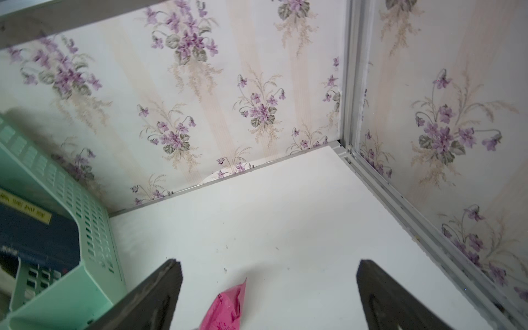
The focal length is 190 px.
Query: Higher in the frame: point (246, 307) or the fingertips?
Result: The fingertips are higher in the frame.
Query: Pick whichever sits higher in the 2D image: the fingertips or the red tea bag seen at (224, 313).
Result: The fingertips are higher in the 2D image.
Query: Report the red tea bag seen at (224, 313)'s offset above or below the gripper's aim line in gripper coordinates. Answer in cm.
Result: Shift 16.3 centimeters down.
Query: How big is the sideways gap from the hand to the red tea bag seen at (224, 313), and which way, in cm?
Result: Maybe 4.8 centimeters to the left.
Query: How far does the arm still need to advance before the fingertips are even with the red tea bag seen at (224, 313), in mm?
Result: 62 millimeters from the fingertips.
